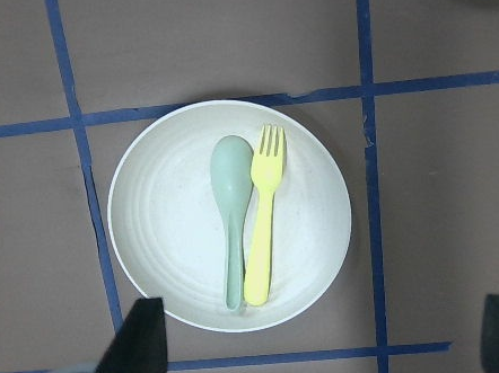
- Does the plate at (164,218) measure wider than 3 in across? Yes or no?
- yes
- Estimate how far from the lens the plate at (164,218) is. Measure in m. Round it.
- Around 0.46 m.
